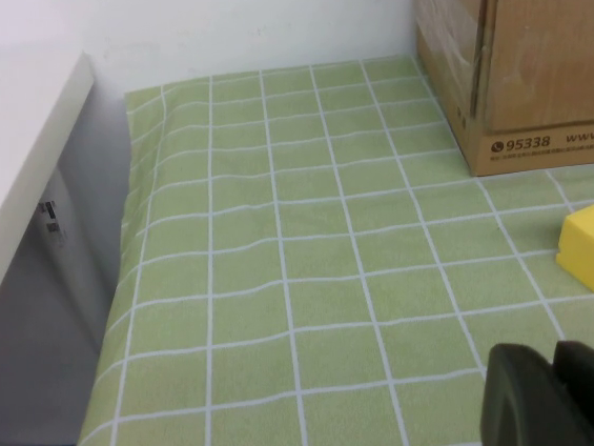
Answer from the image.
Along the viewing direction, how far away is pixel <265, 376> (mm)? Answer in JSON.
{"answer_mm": 346}
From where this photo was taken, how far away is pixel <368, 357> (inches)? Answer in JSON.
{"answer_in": 13.8}
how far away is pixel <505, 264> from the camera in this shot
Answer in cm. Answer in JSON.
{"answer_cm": 39.8}
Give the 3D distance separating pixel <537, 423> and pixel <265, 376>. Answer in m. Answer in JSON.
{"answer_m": 0.273}
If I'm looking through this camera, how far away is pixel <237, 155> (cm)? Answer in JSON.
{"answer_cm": 51.9}
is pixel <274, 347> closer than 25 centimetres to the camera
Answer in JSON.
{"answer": false}
